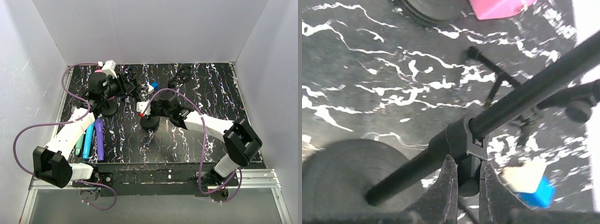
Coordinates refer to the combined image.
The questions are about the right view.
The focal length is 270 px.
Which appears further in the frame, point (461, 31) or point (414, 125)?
point (461, 31)

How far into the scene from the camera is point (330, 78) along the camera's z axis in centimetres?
26.0

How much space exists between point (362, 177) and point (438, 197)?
174 millimetres

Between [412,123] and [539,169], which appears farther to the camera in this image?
[539,169]

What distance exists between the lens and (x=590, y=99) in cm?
22.1

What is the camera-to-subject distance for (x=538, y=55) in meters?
0.469

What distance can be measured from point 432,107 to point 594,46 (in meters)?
0.233

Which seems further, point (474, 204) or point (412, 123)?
point (474, 204)

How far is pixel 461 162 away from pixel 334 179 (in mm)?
148

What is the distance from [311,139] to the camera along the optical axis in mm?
241

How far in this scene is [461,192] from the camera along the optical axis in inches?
5.11

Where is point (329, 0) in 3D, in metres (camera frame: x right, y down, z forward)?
(-0.115, -0.106, 0.272)

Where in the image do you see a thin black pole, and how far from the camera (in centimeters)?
(555, 74), 11.1 centimeters

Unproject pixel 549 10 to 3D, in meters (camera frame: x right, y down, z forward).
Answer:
(0.191, -0.195, 0.514)

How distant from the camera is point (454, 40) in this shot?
35.7cm

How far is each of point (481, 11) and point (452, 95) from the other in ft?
0.428

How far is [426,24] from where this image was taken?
0.332 metres

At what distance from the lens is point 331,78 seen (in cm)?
26.0
